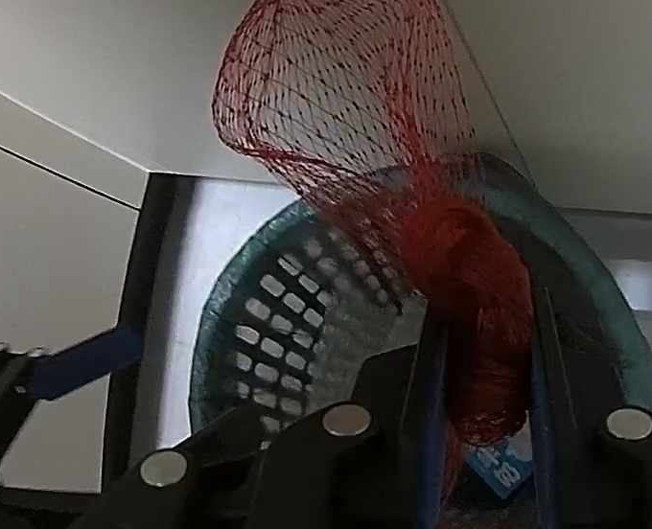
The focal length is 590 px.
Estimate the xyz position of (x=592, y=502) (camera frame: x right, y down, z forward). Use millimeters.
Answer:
(30, 30, 63)

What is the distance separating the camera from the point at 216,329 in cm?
38.9

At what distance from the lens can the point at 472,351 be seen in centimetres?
10.6

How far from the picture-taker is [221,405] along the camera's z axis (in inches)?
15.39

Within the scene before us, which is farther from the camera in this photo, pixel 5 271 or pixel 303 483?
pixel 5 271

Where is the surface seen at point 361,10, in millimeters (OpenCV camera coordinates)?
(7, -64, 140)

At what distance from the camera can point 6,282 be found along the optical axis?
514 mm

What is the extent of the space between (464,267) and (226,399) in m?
0.318

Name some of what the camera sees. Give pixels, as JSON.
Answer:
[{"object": "red mesh net bag", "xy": [345, 78]}]

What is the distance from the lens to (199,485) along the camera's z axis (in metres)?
0.075

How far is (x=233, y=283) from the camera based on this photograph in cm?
38.8

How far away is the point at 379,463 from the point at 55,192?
1.842 ft

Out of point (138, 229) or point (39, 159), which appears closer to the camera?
point (39, 159)

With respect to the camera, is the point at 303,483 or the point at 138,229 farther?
the point at 138,229

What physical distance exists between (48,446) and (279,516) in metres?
0.617

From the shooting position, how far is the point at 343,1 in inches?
5.49

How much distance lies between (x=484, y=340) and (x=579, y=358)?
20 mm

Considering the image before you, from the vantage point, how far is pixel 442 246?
0.105 m
